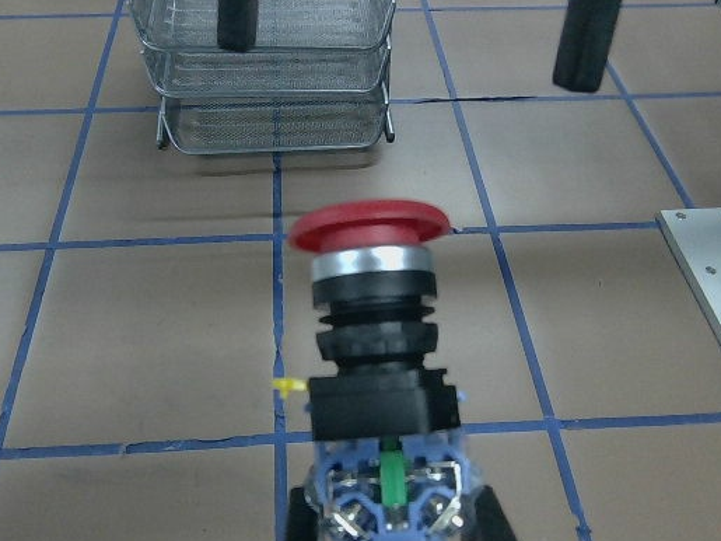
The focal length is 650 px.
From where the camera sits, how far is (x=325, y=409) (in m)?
0.138

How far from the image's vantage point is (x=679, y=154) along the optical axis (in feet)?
2.740

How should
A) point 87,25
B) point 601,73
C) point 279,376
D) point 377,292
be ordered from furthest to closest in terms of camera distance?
point 87,25 → point 279,376 → point 601,73 → point 377,292

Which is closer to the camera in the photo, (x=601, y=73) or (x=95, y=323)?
(x=601, y=73)

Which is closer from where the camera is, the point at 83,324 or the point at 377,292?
the point at 377,292

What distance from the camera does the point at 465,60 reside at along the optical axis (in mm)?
951

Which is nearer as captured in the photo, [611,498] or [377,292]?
[377,292]

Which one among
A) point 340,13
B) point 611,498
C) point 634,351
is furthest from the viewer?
point 340,13

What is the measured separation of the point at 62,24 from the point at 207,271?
550 millimetres

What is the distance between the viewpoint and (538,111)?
88.2 cm

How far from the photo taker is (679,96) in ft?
3.015

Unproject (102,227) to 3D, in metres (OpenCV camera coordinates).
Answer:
(-0.282, -0.047, 0.703)

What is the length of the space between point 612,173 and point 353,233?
0.736 metres

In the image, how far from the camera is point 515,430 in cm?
57.1

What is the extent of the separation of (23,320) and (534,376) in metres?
0.492

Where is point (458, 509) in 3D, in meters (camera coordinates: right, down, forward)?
(0.021, 0.051, 0.137)

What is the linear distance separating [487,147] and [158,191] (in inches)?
15.92

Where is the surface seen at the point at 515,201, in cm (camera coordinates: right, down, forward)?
(18.0, -8.0, 76.4)

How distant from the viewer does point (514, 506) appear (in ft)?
1.728

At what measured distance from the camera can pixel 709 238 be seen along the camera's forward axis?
0.724 meters

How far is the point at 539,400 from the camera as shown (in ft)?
1.946

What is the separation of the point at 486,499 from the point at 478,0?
3.464ft

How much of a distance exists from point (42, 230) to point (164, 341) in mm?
211
